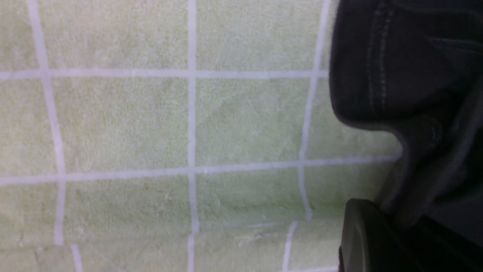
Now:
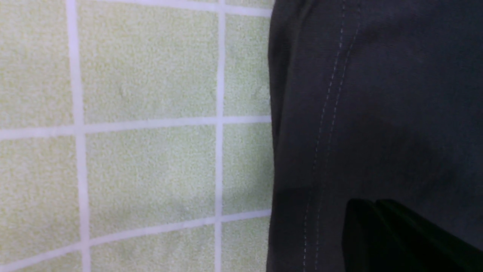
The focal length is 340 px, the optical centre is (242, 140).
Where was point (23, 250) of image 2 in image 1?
out of view
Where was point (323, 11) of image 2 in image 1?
out of view
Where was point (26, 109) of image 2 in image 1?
out of view
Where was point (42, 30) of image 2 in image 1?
out of view
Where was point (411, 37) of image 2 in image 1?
out of view
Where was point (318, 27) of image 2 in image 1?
out of view
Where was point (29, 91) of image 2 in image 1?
out of view
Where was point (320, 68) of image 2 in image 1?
out of view
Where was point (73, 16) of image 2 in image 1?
out of view
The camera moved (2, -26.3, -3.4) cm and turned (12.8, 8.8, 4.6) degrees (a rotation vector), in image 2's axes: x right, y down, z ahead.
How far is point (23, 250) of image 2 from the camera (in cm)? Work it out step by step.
Same point in image 1: out of view, so can't triangulate
Estimated depth ≈ 10.1 cm
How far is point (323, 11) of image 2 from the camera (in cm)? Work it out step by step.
Same point in image 1: out of view, so can't triangulate
Estimated depth ≈ 12.0 cm
